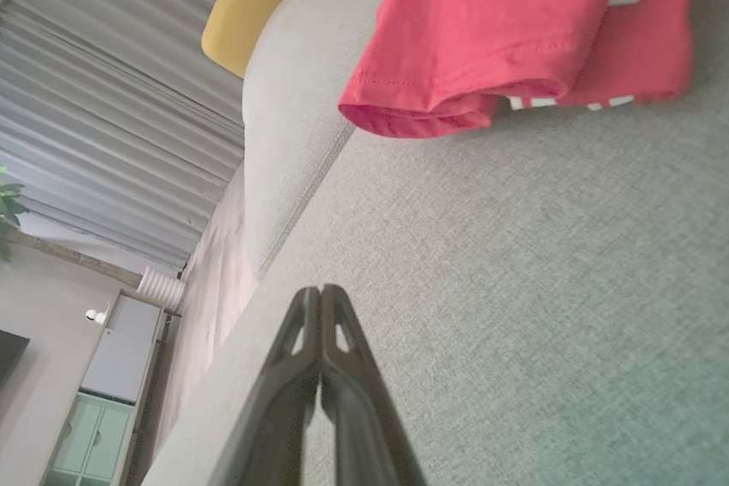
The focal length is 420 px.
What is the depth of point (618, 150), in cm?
14.8
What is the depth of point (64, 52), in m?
3.208
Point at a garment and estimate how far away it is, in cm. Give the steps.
Location: (505, 16)
Opposite edges: (375, 30), (689, 30)
Apparent size = 689 − 375 = 314 px
True size ≈ 12.8 cm
Distance = focal length × true size / apparent size = 420 × 12.8 / 314 = 17.1 cm
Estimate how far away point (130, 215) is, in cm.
399.1
